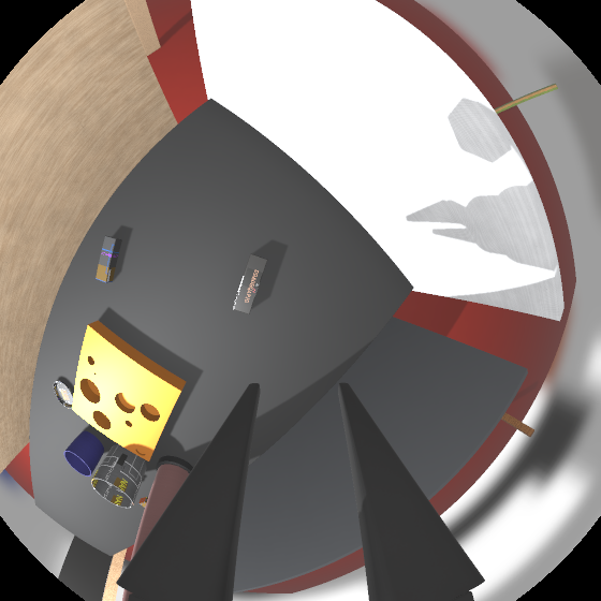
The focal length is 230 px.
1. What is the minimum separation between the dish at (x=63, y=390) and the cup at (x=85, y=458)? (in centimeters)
6.8
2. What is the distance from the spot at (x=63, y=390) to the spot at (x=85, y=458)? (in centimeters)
15.4
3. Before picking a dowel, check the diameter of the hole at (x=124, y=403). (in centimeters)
4.3
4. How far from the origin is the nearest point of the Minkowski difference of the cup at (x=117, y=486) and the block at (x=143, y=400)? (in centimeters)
3.3
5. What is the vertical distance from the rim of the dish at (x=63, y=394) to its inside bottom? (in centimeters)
0.8
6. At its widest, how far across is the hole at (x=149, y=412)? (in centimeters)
3.9
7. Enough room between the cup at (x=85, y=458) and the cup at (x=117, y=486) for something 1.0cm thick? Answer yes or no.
yes
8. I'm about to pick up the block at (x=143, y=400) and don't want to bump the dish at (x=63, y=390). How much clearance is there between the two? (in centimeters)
1.0
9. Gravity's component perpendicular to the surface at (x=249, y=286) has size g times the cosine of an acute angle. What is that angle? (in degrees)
0
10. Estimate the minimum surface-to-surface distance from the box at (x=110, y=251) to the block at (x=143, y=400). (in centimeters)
7.5
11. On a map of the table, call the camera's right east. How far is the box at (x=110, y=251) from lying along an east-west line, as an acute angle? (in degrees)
71
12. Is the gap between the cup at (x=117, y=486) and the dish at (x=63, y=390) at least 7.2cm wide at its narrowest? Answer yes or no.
yes
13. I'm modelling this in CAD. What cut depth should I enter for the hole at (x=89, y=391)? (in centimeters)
2.8
